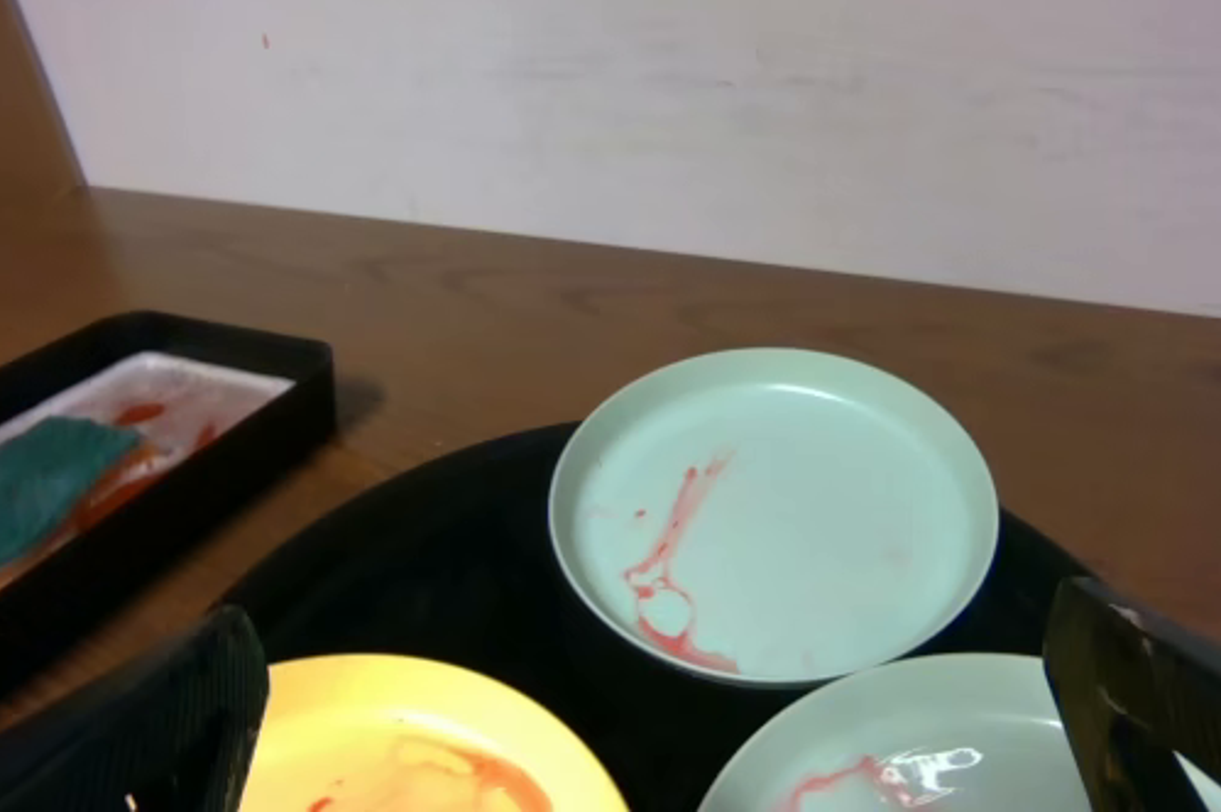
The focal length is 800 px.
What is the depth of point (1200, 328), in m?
0.52
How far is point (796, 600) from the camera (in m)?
0.30
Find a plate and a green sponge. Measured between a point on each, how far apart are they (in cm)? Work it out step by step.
Plate: pixel (776, 502), depth ≈ 34.8 cm
Green sponge: pixel (28, 485), depth ≈ 36.3 cm
Offset in the image plane ≈ 34.3 cm
Depth offset = 36.3 - 34.8 = 1.5 cm
Distance = √(offset in the image plane² + depth offset²) = √(34.3² + 1.5²) = 34.3 cm
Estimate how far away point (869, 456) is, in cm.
36.3
